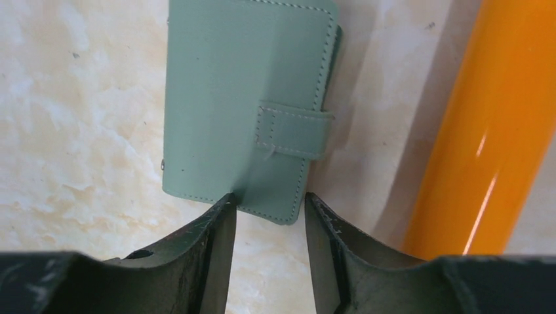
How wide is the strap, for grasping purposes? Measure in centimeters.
2.0 cm
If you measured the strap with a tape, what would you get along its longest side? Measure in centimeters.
3.1 cm
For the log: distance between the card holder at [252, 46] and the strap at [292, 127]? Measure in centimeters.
3.8 cm
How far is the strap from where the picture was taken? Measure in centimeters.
12.1 cm
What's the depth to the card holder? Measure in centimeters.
11.7 cm
